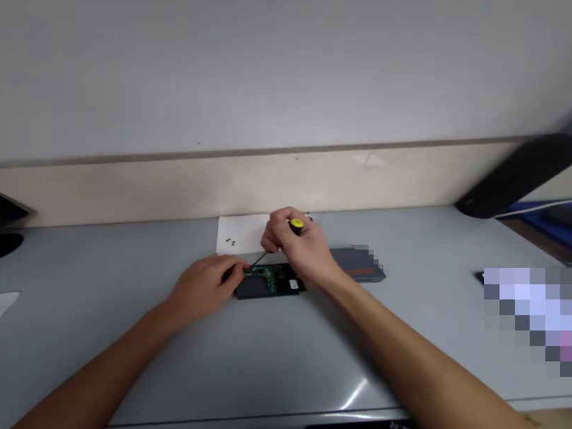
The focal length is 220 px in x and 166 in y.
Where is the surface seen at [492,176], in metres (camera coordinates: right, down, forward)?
(0.381, -0.092, 0.491)

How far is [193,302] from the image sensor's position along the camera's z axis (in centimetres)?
26.7

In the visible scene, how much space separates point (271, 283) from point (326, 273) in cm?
12.0

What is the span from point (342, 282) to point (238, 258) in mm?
156

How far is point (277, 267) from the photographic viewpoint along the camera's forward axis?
0.367 metres

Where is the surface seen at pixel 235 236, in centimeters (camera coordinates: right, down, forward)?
(-10.1, 5.7, 41.9)

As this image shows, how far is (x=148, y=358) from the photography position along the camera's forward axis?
0.754ft

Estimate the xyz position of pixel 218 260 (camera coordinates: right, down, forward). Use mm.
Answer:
(-102, 92, 315)

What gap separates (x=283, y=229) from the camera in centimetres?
25.3

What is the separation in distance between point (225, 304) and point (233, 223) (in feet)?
0.701

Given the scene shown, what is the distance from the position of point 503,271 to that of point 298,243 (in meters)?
0.325

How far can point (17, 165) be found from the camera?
31.6 cm

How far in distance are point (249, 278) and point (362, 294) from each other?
0.167 meters

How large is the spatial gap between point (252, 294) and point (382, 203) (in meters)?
0.373

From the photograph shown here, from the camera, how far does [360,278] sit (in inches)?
14.03

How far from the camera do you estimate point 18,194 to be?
333 millimetres

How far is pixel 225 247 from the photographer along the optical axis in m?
0.395

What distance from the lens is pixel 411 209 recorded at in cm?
55.0
